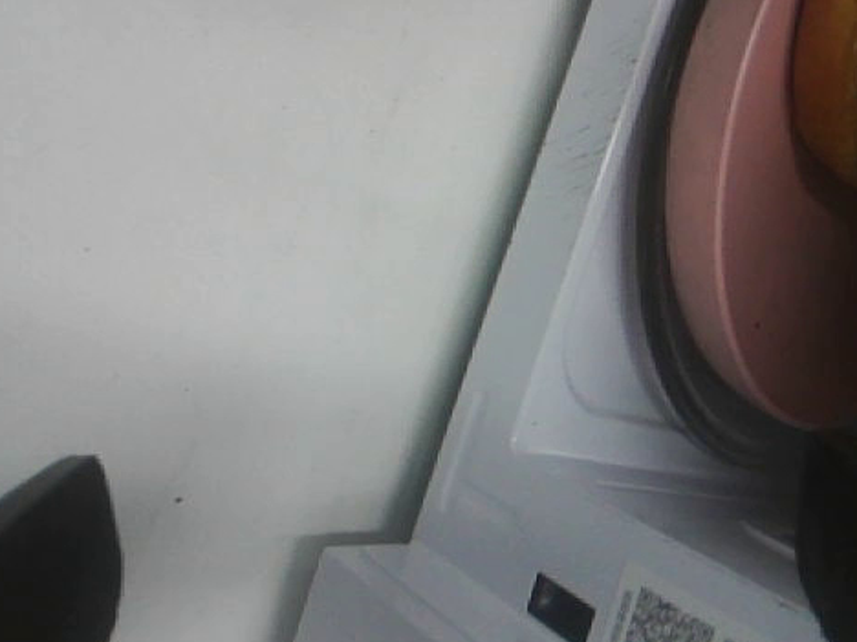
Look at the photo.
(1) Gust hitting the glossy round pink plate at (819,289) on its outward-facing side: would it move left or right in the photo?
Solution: left
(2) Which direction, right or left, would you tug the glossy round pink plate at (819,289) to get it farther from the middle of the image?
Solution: right
